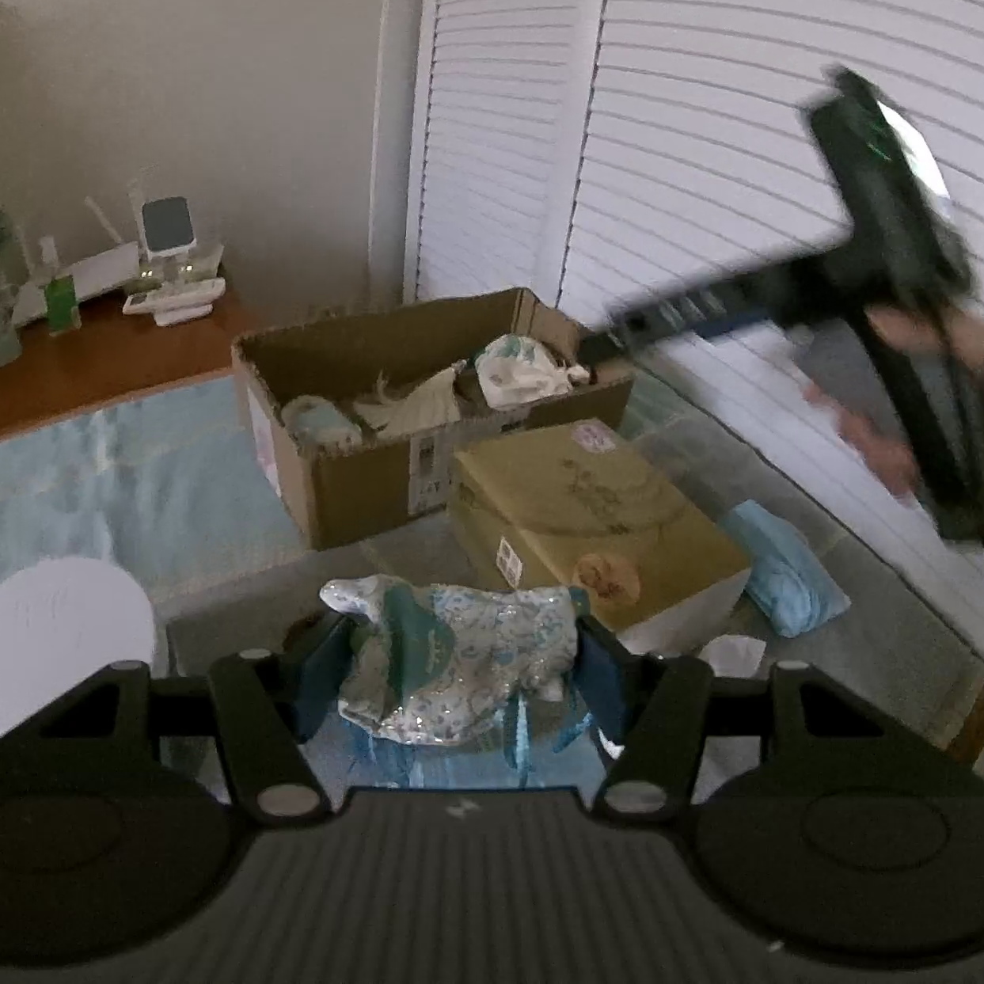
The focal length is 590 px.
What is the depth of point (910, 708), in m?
0.248
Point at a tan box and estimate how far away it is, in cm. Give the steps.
Position in the image: (558, 503)
Endpoints: (455, 465), (741, 592)
Span in pixels = √((741 - 455)² + (592 - 465)²) = 313 px
Actual span ≈ 15.4 cm
Depth = focal length · actual span / span in pixels = 590 · 15.4 / 313 = 29.0 cm
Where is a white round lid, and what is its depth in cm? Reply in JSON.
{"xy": [57, 621], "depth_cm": 18.4}
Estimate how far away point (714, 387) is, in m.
0.471
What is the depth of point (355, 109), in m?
0.822
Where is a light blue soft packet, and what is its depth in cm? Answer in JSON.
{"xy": [792, 585], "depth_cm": 28.4}
